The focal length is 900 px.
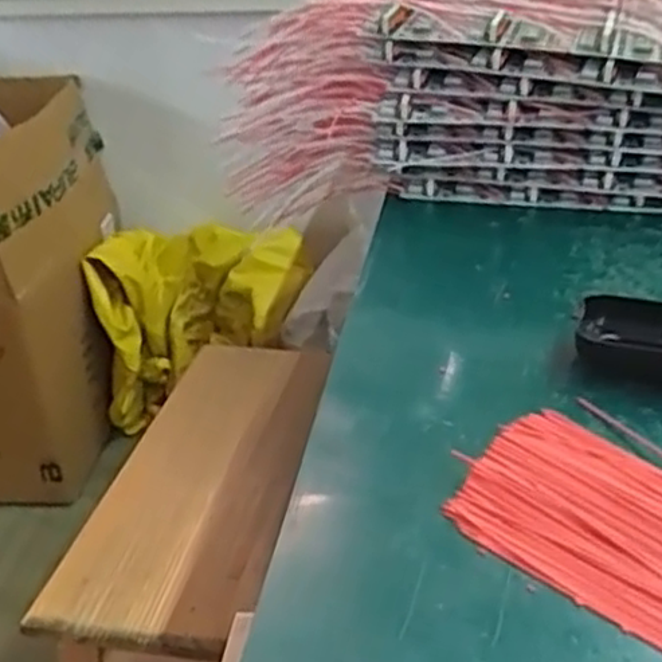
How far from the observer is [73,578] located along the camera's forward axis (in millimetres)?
653

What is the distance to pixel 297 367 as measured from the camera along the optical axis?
0.82 meters

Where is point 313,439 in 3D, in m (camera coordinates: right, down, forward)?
(-0.008, 0.052, 0.432)

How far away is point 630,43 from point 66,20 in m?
1.06

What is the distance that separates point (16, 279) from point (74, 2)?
441 mm

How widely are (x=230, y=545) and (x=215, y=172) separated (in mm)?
821

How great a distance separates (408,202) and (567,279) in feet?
0.50

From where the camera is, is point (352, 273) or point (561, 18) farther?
point (352, 273)

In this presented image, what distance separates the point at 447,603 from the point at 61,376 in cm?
112.9

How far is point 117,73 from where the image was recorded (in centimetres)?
140.3

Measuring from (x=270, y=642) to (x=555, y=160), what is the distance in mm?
407

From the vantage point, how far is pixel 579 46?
59.0 cm

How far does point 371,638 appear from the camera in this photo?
32.8 centimetres

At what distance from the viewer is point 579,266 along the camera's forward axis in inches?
22.55

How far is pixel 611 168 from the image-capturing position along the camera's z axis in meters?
0.61

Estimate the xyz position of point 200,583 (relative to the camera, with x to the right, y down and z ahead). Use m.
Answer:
(-0.092, 0.179, 0.634)

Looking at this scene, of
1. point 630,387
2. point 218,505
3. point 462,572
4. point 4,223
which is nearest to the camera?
point 462,572

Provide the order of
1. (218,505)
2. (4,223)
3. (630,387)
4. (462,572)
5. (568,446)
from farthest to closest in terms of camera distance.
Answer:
(4,223)
(218,505)
(630,387)
(568,446)
(462,572)

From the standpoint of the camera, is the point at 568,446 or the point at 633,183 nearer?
the point at 568,446

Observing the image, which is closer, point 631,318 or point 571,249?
point 631,318

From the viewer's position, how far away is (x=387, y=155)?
64.4 centimetres

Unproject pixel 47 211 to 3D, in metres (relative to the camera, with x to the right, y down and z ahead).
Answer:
(-0.392, -0.165, 1.289)

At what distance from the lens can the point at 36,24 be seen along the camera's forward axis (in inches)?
56.53
